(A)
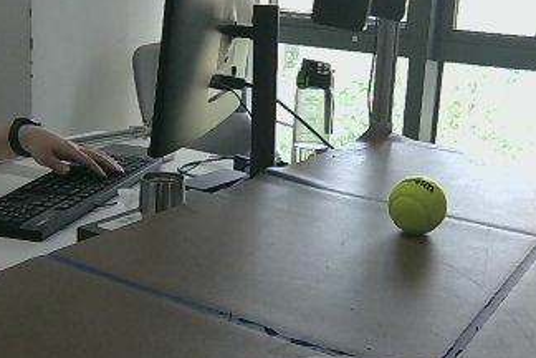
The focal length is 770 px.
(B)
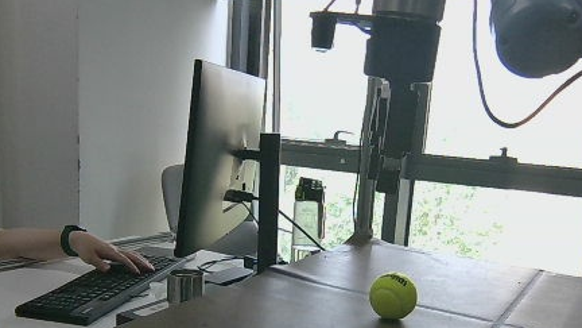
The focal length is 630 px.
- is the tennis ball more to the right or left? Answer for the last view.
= right
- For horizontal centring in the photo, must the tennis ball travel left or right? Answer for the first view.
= left
